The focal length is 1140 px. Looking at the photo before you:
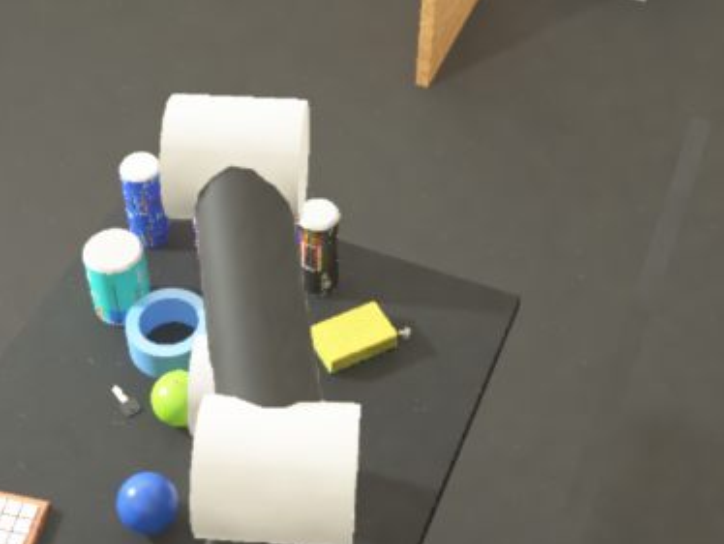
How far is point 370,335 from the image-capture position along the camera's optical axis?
1.418 meters

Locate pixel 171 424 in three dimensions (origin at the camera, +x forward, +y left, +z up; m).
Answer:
(1.339, 0.225, -0.181)

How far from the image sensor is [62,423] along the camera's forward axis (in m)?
1.355

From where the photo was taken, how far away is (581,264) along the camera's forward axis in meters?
2.504

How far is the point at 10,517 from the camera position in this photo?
1.251 meters

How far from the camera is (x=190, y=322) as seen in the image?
1.453 m

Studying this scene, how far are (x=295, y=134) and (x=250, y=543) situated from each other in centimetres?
32.6

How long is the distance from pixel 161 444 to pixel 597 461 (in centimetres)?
58.5

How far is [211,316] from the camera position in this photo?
0.884m

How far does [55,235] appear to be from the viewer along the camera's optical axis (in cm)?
252.1

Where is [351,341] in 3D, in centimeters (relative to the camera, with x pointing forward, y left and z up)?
(141.2, 1.3, -8.6)

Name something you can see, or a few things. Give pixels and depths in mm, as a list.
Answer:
- sponge [353, 337]: 1416 mm
- can [117, 273]: 1375 mm
- ball [148, 504]: 1219 mm

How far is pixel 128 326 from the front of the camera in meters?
1.394
